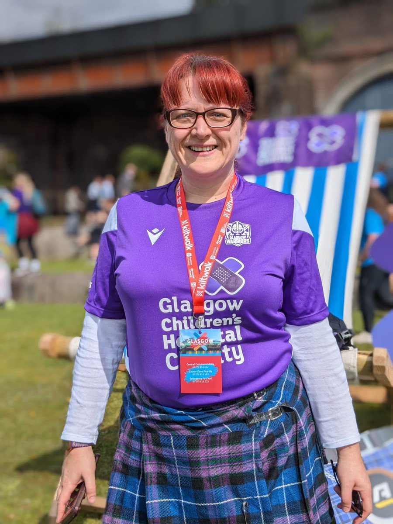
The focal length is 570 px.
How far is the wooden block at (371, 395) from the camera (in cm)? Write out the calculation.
Edges: (350, 393), (387, 395)
Physical size ≈ 19.0 cm
Apparent size = √((387 - 350)² + (395 - 393)²) = 37 px
Depth = focal length · physical size / apparent size = 570 · 19.0 / 37 = 292.7 cm
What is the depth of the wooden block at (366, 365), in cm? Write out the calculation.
Edges: (363, 350), (366, 381)
Physical size ≈ 9.9 cm
Apparent size = √((366 - 363)² + (381 - 350)²) = 31 px
Depth = focal length · physical size / apparent size = 570 · 9.9 / 31 = 182.0 cm
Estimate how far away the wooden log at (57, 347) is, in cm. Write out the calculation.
Edges: (38, 345), (69, 345)
Physical size ≈ 12.7 cm
Apparent size = 69 - 38 = 31 px
Depth = focal length · physical size / apparent size = 570 · 12.7 / 31 = 233.5 cm
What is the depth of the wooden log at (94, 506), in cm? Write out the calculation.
Edges: (81, 505), (105, 505)
Physical size ≈ 8.6 cm
Apparent size = 105 - 81 = 24 px
Depth = focal length · physical size / apparent size = 570 · 8.6 / 24 = 204.2 cm
